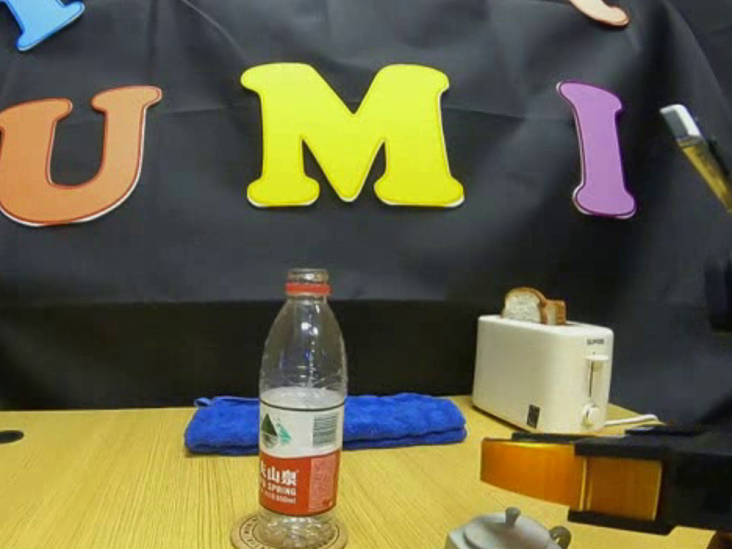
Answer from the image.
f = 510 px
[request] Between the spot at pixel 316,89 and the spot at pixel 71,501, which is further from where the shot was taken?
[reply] The spot at pixel 316,89
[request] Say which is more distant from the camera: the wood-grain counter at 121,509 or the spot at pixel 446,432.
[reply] The spot at pixel 446,432
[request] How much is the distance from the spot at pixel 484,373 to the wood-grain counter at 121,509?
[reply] 534 millimeters
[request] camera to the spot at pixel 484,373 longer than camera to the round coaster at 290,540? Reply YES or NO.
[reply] YES
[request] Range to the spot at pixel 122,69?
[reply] 710 millimeters
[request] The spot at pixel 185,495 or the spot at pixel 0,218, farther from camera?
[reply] The spot at pixel 0,218
